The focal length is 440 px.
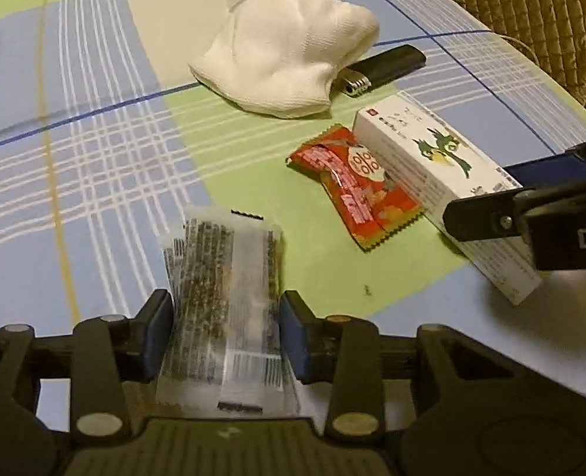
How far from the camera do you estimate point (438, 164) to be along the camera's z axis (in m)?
0.198

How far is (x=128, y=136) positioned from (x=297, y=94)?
99 millimetres

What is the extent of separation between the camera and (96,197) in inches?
7.89

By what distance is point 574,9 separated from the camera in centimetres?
55.8

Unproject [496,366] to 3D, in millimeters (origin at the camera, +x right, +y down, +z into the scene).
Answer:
(43, 27, 81)

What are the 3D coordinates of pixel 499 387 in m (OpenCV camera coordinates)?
(0.038, 0.028, 0.071)

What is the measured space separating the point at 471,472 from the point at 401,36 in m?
0.332

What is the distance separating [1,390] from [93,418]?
0.020m

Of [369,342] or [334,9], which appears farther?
[334,9]

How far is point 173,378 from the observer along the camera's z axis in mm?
131

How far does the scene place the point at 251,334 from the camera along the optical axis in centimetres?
14.5

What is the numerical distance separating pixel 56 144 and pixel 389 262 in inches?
7.44

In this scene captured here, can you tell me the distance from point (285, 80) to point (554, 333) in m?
0.200

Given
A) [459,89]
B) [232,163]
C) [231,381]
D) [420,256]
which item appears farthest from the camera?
[459,89]

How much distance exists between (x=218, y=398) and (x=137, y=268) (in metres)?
0.079

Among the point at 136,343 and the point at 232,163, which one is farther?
the point at 232,163

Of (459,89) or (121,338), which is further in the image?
(459,89)

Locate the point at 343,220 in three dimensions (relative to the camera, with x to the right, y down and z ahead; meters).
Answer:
(0.024, -0.008, 0.210)

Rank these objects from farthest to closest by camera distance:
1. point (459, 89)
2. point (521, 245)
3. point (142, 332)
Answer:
point (459, 89) > point (521, 245) > point (142, 332)

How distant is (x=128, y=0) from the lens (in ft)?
1.019

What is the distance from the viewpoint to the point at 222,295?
5.92 inches

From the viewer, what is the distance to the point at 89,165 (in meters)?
0.212

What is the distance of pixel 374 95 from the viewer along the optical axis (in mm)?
271
